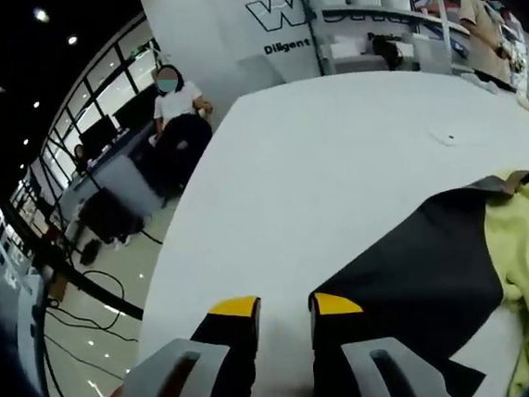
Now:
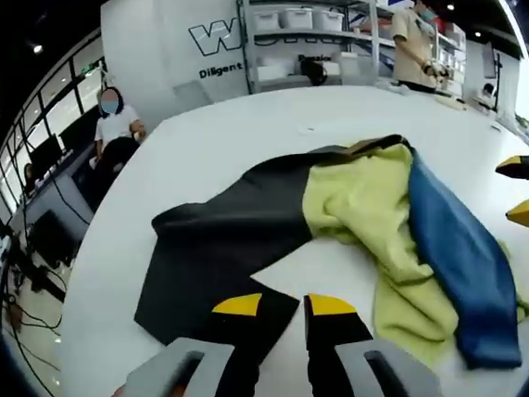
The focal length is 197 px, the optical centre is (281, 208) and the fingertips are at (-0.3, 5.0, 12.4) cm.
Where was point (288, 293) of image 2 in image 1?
[478, 370]
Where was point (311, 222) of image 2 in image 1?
[504, 293]
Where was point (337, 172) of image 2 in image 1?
[509, 219]
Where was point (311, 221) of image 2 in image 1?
[504, 292]
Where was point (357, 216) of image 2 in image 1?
out of view
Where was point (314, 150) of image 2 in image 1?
[482, 183]
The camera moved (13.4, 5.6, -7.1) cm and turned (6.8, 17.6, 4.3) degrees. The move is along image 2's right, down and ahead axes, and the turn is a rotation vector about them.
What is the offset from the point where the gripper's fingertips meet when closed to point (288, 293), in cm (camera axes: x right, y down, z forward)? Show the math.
Match in image 1: (478, 370)
Lens distortion: too large to triangulate
Depth ≈ 14.8 cm
Right of the camera ≈ 0.5 cm
Down from the camera ≈ 6.8 cm
Offset = (right, down, depth) − fingertips = (0.5, 6.8, 14.8) − (-0.3, 5.0, 12.4) = (0.8, 1.8, 2.4) cm
Would closing now pinch that exact spot? no
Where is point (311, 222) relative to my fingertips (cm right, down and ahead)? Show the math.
Match in image 1: (504, 293)
Lens distortion: too large to triangulate
Depth ≈ 18.1 cm
Right of the camera = (x − centre x) × depth ÷ focal length = (311 − 281) × 18.1 ÷ 197 = 2.8 cm
Down from the camera = (y − centre y) × depth ÷ focal length = (222 − 208) × 18.1 ÷ 197 = 1.3 cm
Offset = (right, down, depth) − fingertips = (2.8, 1.3, 18.1) − (-0.3, 5.0, 12.4) = (3.1, -3.7, 5.7) cm
Would closing now pinch that exact spot? no
